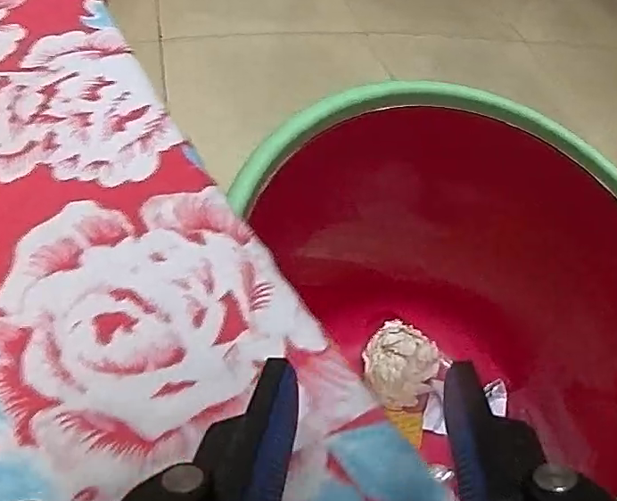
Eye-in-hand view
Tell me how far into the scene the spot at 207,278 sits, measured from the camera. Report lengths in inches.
7.2 inches
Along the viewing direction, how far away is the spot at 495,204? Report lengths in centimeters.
33.9 centimeters
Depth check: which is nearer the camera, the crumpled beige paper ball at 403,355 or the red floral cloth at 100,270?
The red floral cloth
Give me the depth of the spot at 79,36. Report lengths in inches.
9.9 inches
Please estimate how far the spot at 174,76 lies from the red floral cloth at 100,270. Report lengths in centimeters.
100.2 centimeters
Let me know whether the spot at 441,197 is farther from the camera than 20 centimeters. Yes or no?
Yes
